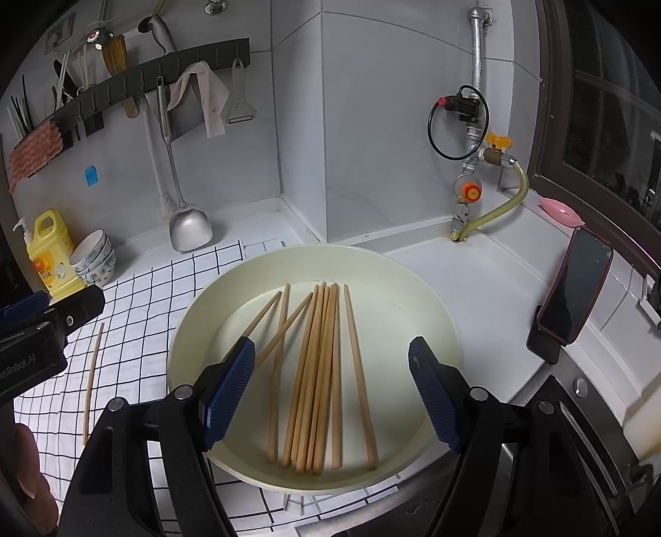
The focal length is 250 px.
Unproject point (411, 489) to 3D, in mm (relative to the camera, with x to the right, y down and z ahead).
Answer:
(77, 199, 174)

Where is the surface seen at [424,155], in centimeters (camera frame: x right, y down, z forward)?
(15.8, -21.5, 37.2)

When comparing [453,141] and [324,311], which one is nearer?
[324,311]

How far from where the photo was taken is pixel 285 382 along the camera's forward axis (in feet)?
0.809

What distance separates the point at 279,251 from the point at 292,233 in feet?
0.662

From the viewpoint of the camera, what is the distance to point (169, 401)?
0.210ft

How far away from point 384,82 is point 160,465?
0.554 metres

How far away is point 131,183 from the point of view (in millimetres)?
398

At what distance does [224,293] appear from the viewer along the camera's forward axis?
0.297m

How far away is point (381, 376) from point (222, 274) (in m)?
0.219

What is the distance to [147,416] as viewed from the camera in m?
0.061

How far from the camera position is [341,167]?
0.334 m

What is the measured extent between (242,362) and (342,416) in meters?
0.160

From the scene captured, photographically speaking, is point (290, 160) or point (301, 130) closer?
point (301, 130)

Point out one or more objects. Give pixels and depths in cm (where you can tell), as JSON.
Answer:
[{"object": "white checked cloth", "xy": [145, 298], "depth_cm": 37.0}, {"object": "phone", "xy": [574, 285]}, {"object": "round cream basin", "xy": [434, 306], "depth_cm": 26.0}]

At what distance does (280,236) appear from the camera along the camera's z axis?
19.85 inches

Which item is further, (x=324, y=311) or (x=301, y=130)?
(x=301, y=130)

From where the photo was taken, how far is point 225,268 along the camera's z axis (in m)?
0.420
